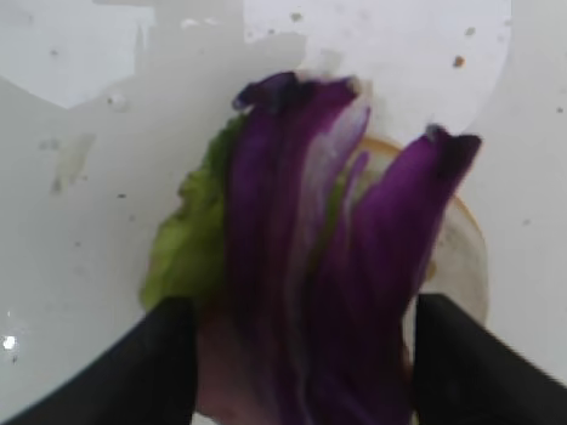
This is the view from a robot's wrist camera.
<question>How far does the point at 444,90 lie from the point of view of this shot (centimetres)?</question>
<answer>15.5 centimetres.</answer>
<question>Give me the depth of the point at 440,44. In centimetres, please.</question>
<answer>15.0 centimetres.</answer>
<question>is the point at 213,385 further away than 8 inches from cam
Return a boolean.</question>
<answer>False</answer>
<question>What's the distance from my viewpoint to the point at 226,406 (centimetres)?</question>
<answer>13.0 centimetres.</answer>
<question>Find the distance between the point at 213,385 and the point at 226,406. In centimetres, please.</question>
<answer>0.5 centimetres.</answer>
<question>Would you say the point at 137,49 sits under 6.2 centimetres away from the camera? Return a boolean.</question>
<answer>False</answer>
